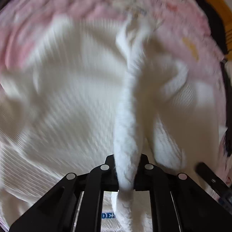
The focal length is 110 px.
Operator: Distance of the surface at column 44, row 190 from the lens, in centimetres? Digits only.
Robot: 9.0
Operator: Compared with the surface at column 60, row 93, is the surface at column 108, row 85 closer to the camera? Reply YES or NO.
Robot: NO
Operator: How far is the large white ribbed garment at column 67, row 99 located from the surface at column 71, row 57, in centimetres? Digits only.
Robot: 5.6
